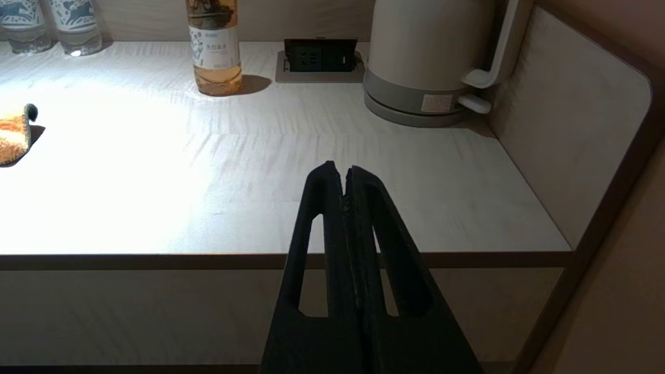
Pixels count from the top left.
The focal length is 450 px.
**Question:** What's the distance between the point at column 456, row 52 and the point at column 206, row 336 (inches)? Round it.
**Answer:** Around 16 in

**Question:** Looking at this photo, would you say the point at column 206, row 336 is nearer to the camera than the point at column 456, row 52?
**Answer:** Yes

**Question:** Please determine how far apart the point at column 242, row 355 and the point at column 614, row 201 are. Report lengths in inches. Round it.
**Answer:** Around 14 in

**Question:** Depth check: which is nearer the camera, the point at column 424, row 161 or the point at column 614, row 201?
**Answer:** The point at column 614, row 201

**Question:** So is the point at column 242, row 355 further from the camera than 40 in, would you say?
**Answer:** No

